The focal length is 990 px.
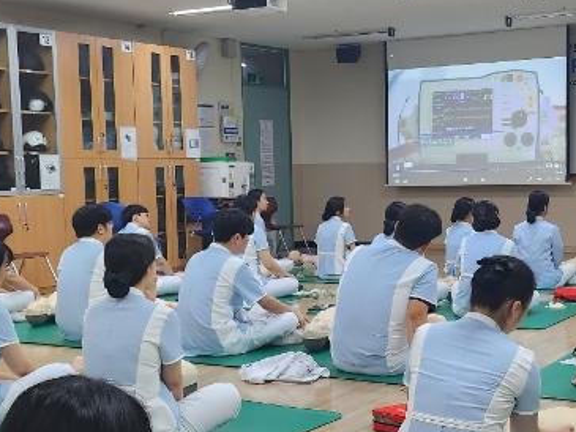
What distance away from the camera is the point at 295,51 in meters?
14.3

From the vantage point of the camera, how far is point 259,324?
6.17 m

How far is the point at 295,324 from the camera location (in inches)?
246

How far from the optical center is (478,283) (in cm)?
292

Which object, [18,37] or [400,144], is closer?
[18,37]

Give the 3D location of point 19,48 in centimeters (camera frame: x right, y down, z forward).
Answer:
(-249, -156, 946)

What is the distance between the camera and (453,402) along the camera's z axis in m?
2.91

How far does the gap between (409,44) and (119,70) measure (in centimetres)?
453

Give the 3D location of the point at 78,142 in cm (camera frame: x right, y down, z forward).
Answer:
(-204, -71, 984)

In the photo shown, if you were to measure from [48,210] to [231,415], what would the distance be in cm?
568

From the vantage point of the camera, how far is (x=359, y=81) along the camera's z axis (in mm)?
13939

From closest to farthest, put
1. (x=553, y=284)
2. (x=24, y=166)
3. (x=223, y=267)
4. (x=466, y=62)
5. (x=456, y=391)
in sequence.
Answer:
(x=456, y=391) → (x=223, y=267) → (x=553, y=284) → (x=24, y=166) → (x=466, y=62)

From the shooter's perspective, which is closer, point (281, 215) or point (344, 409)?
point (344, 409)

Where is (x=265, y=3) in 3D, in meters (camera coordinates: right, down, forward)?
(-0.19, -1.93, 9.15)

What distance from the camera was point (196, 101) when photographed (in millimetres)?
11594

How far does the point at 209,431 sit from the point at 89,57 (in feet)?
21.3

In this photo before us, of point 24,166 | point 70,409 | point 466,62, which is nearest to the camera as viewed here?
point 70,409

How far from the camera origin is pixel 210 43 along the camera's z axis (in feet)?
41.1

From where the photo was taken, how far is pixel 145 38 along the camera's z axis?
1160 centimetres

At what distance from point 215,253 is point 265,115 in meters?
8.29

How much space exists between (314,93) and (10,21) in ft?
17.5

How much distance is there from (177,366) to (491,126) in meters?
9.34

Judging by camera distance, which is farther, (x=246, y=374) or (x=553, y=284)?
(x=553, y=284)
